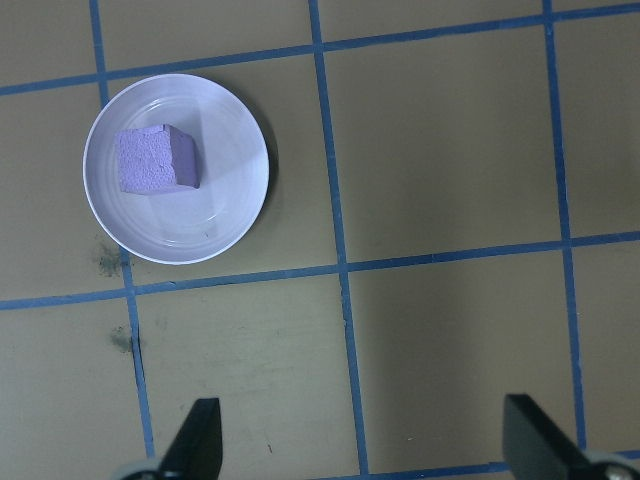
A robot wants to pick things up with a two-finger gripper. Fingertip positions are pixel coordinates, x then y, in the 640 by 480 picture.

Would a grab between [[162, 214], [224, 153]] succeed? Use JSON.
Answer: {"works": false, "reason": "slips"}

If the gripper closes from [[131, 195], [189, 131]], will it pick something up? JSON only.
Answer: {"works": true}

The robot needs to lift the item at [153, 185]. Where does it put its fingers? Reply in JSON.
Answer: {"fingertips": [[155, 119], [164, 205]]}

